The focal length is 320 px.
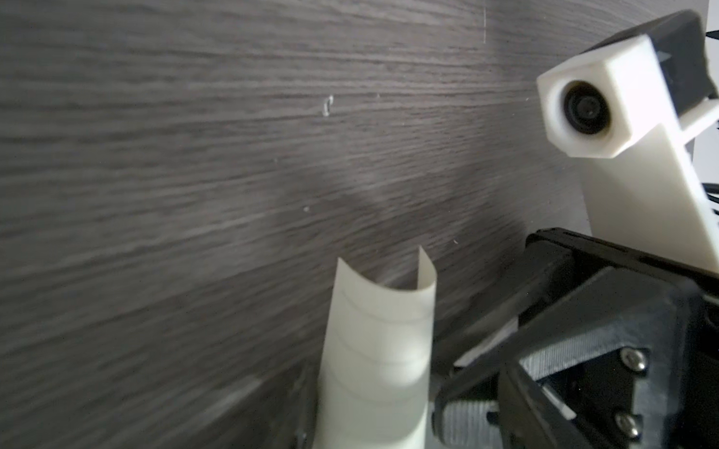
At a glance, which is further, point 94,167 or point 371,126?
point 371,126

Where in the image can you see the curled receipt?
(375,369)

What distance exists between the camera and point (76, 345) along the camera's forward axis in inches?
2.83

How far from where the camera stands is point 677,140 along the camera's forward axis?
0.087 m

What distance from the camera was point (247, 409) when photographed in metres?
0.095

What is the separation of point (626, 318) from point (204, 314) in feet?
0.375

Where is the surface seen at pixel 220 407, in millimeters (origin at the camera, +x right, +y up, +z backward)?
(-34, -43, -90)

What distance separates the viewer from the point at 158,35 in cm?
6.9

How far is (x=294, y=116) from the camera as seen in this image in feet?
0.283

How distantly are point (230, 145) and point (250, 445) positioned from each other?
6.6 centimetres

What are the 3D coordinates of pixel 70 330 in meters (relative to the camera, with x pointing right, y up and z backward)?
(-0.054, -0.018, -0.071)

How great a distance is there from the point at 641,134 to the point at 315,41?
0.098 meters

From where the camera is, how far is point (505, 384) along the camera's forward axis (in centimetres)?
8.6

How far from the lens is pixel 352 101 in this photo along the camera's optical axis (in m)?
0.094

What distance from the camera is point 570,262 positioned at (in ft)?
0.406

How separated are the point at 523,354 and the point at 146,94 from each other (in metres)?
0.111

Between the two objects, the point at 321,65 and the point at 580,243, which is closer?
the point at 321,65

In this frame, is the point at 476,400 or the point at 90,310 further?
the point at 476,400
